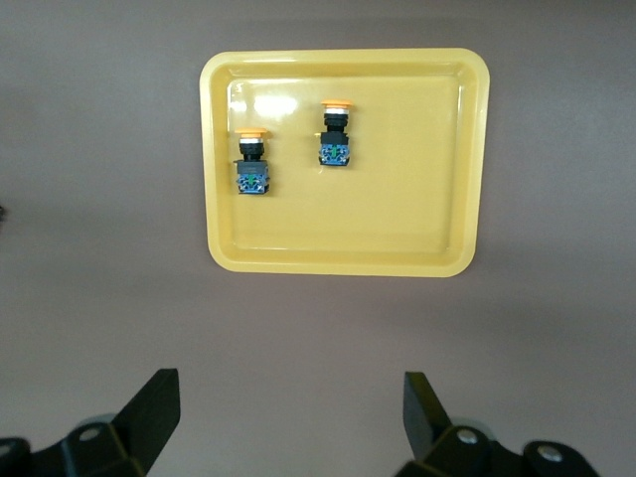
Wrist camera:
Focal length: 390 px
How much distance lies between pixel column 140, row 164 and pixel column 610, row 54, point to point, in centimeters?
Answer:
58.8
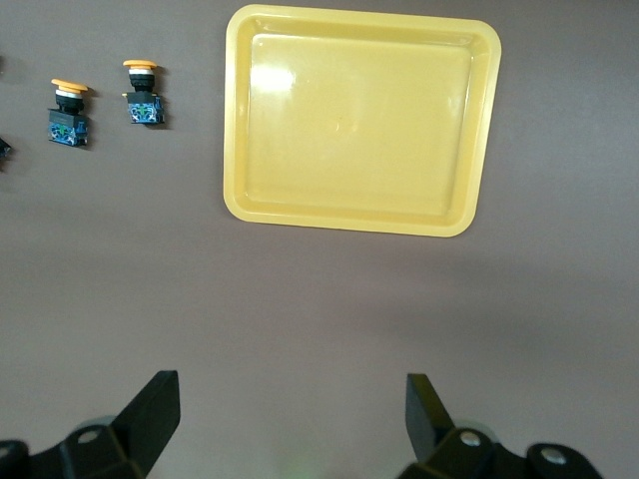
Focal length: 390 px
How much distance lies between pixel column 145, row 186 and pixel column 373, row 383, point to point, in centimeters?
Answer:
44.8
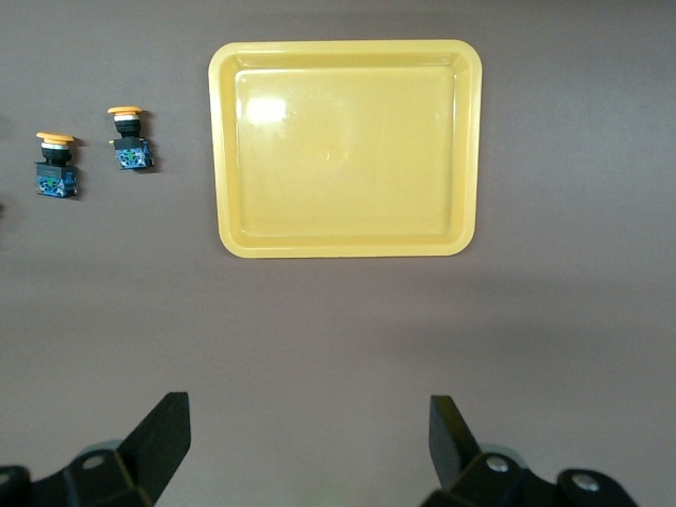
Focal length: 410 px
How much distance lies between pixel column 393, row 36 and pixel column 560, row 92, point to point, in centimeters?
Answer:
22.9
